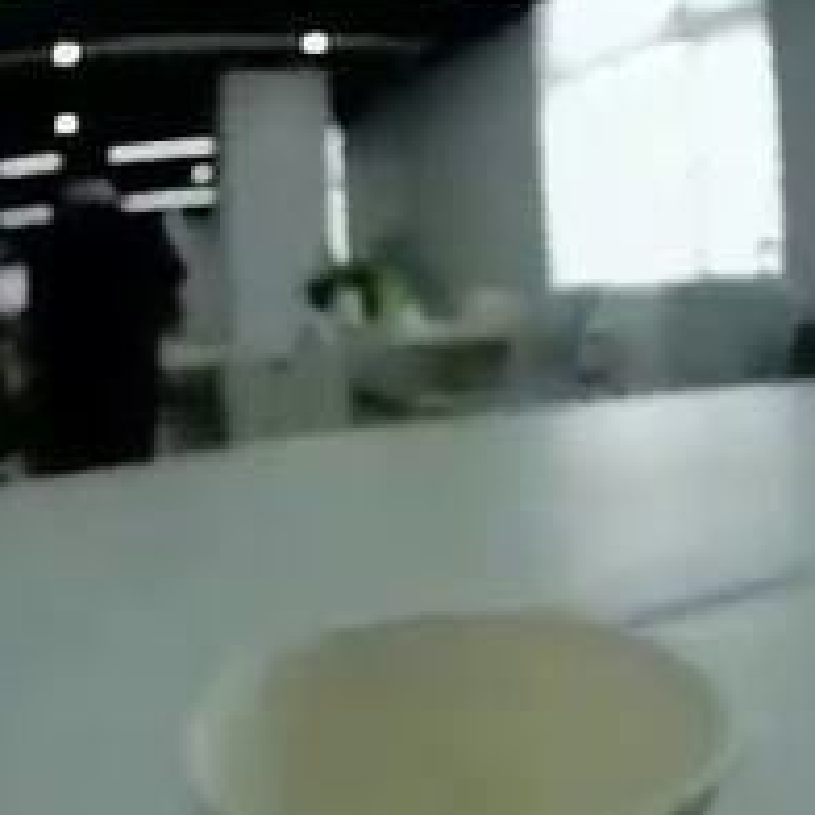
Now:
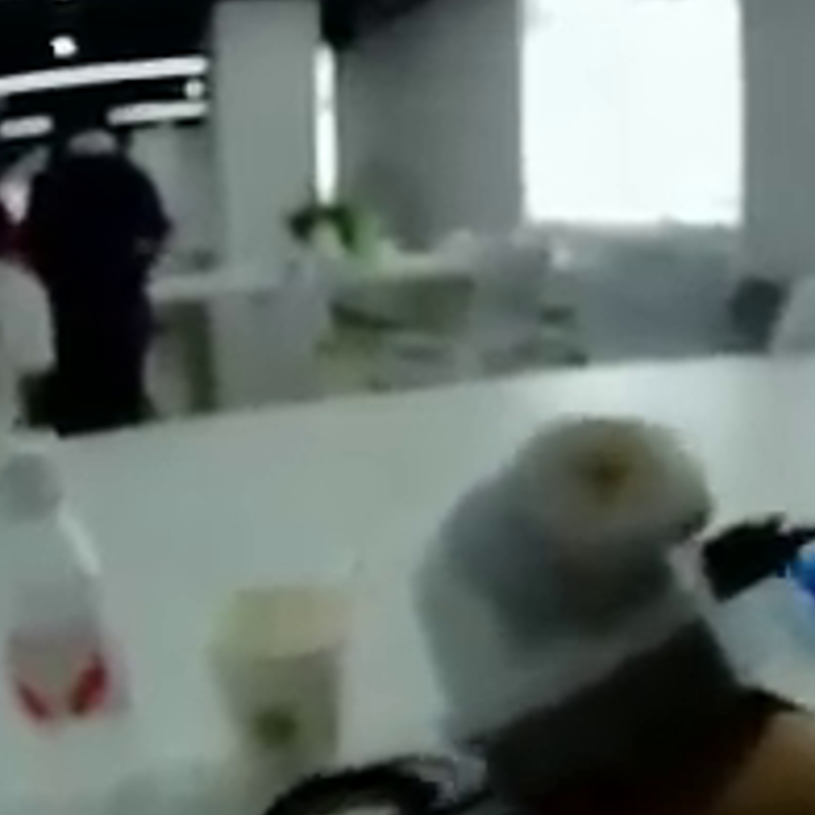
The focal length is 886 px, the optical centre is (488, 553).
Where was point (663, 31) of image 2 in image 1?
[688, 75]
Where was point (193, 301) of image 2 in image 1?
[206, 370]
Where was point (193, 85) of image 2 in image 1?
[201, 168]
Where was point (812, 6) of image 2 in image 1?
out of view
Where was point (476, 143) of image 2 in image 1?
[496, 209]
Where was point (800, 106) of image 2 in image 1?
out of view
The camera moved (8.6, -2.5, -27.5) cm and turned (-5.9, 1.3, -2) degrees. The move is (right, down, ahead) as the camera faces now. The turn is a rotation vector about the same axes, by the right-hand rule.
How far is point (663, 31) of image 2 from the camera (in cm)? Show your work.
Same point in image 1: (688, 75)
Lens distortion: too large to triangulate
Estimated depth: about 334.6 cm
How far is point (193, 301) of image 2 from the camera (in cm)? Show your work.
Same point in image 1: (206, 370)
Lens distortion: too large to triangulate
Estimated depth: about 304.3 cm
